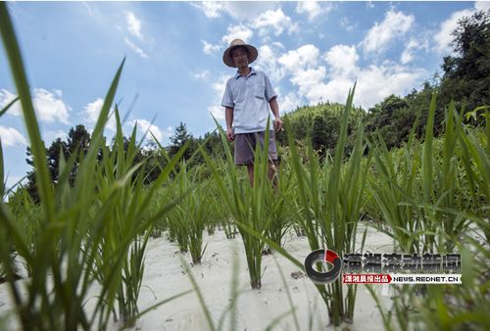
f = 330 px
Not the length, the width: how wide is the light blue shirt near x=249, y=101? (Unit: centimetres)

Best guess: 49.9 centimetres.

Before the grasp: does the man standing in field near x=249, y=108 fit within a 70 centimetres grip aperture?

yes

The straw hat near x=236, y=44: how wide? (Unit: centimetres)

Best guess: 33.8 centimetres.

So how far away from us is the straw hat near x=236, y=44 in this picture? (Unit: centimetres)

The camera is 301.2 centimetres from the straw hat near x=236, y=44.

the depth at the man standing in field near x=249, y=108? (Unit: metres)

It's roughly 2.911 metres from the lens.

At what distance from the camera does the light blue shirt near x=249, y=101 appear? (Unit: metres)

It's roughly 2.942 metres from the lens.

